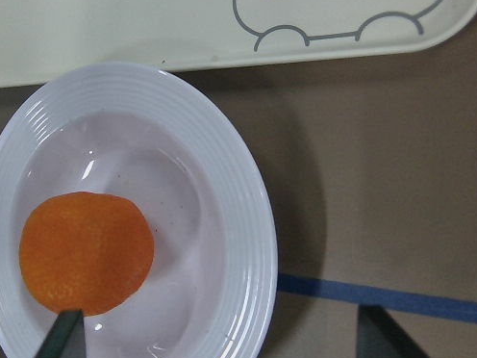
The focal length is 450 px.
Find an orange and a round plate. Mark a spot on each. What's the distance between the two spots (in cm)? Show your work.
Orange: at (87, 246), depth ≈ 23.0 cm
Round plate: at (121, 129), depth ≈ 28.1 cm
Difference in the image plane ≈ 6.4 cm
Depth difference = 28.1 − 23.0 = 5.1 cm
Total distance = √(difference in the image plane² + depth difference²) = √(6.4² + 5.1²) = 8.2 cm
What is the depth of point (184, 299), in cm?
27.0
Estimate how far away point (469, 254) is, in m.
0.209
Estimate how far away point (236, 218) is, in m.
0.233
